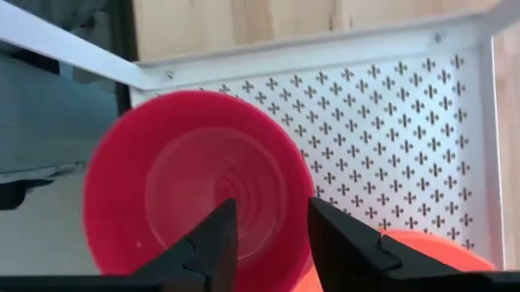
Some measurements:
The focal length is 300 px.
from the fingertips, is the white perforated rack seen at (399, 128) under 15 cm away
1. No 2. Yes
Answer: 2. Yes
